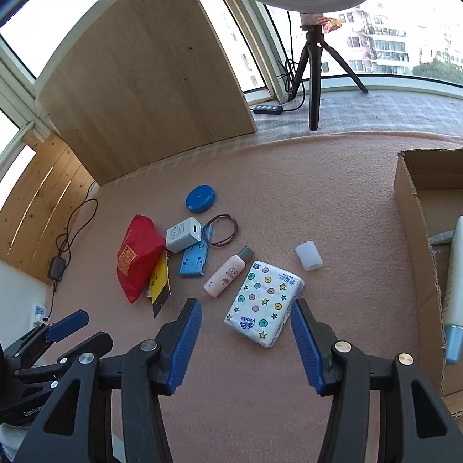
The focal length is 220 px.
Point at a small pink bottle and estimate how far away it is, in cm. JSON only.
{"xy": [226, 276], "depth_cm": 24.8}
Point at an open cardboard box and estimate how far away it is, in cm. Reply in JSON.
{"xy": [419, 249], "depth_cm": 15.9}
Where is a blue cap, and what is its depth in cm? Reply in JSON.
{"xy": [201, 199], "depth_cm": 32.8}
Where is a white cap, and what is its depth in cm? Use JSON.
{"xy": [309, 255], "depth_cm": 22.6}
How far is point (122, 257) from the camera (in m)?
0.286
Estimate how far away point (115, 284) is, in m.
0.347
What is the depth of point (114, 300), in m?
0.329
